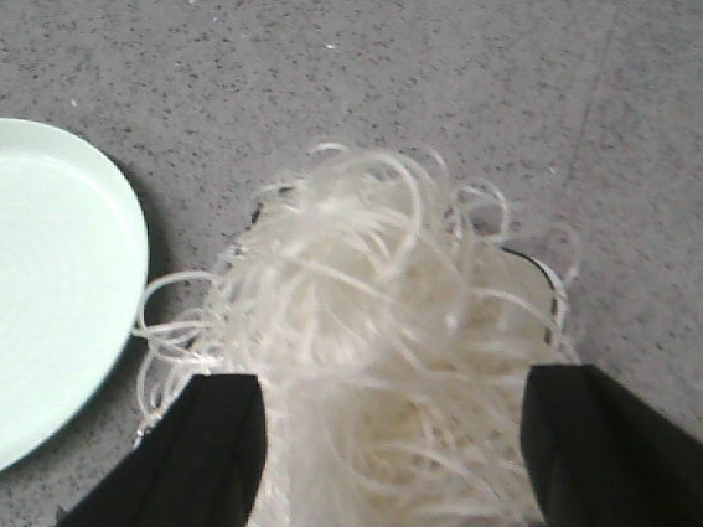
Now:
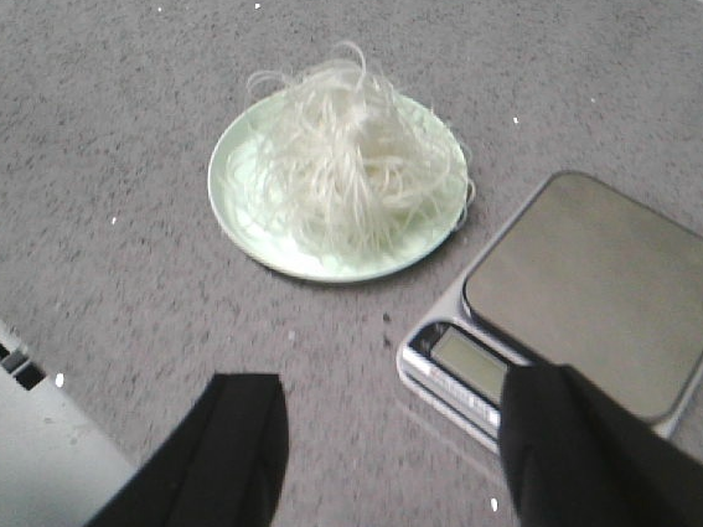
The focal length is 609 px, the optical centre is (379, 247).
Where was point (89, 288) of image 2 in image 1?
out of view
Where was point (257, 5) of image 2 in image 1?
out of view
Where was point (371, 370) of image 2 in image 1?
out of view
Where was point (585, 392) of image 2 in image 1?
on the gripper
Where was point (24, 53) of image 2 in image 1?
out of view
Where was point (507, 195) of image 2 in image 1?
[228, 234]
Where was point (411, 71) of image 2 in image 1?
[65, 73]
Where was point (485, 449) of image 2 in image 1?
out of view
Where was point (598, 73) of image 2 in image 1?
[335, 7]
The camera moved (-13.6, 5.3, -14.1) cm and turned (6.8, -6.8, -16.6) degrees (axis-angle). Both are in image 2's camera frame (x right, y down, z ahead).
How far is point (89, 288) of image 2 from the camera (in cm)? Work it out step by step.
In image 1: out of view, so can't triangulate
Estimated depth ≈ 39.6 cm
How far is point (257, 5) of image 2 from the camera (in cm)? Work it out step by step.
In image 1: out of view, so can't triangulate
Estimated depth ≈ 56.6 cm
